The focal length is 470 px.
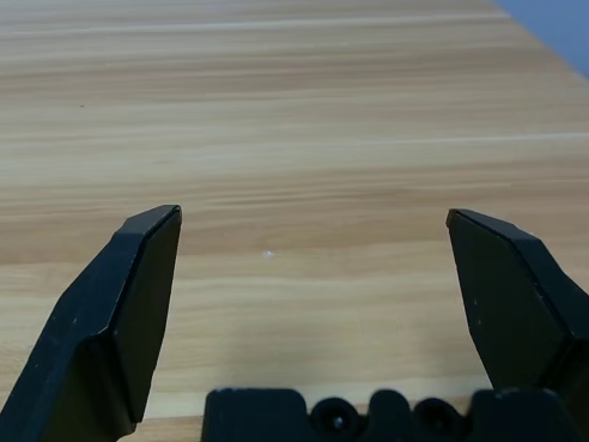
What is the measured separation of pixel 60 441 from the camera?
68mm

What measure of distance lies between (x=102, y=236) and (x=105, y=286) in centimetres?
16.4

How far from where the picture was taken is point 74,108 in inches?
12.73

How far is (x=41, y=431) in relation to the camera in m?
0.063

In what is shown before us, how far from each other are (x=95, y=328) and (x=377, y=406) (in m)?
0.047

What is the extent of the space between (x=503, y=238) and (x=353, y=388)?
0.371ft

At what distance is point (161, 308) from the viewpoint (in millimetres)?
110

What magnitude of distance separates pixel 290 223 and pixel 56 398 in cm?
19.4

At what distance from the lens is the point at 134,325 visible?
9.1 centimetres

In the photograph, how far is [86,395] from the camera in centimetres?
7.9

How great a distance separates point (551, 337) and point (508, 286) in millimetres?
17

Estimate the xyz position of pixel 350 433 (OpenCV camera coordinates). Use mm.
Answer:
(7, 27, 62)

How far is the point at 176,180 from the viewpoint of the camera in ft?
0.909

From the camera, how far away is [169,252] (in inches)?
4.56

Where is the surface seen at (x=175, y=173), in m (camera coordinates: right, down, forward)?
(-0.072, -0.029, 0.281)

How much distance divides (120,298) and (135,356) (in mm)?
14

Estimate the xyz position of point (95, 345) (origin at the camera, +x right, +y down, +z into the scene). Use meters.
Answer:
(-0.033, 0.021, 0.078)

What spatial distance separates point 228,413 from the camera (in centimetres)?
6.1
